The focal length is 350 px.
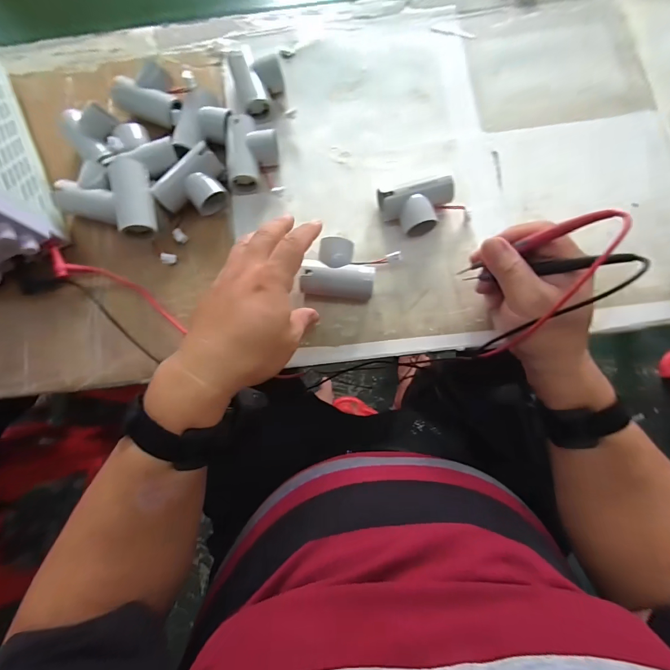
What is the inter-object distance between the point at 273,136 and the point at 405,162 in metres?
0.148

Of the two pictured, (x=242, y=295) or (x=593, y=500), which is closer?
(x=242, y=295)

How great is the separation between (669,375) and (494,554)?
117.3 centimetres

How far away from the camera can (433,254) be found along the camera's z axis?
368 mm

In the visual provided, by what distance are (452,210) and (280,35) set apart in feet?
1.006

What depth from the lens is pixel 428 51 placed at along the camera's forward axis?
415mm

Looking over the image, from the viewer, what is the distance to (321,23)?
0.426m

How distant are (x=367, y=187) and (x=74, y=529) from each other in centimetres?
40.6

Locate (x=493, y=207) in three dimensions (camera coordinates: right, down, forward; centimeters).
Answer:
(17.3, -13.9, 37.7)

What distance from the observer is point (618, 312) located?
35.4cm

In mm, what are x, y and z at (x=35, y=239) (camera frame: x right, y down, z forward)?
(-288, -92, 332)

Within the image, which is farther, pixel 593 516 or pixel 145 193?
pixel 145 193

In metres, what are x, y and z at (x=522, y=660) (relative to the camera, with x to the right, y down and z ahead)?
(0.100, 0.173, 0.183)

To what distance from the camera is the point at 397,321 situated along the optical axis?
1.173 ft

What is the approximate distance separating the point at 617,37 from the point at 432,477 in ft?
1.791

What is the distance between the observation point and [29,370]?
36.6cm

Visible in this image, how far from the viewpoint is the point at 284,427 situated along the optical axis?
0.510 meters

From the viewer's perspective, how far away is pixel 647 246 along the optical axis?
364 mm

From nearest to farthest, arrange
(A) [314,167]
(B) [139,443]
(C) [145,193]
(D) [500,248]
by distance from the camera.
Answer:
(B) [139,443], (D) [500,248], (C) [145,193], (A) [314,167]

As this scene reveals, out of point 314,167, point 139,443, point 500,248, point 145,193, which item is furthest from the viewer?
point 314,167

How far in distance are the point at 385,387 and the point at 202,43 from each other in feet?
2.906

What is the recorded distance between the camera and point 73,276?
366mm

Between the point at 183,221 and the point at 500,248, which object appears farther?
the point at 183,221
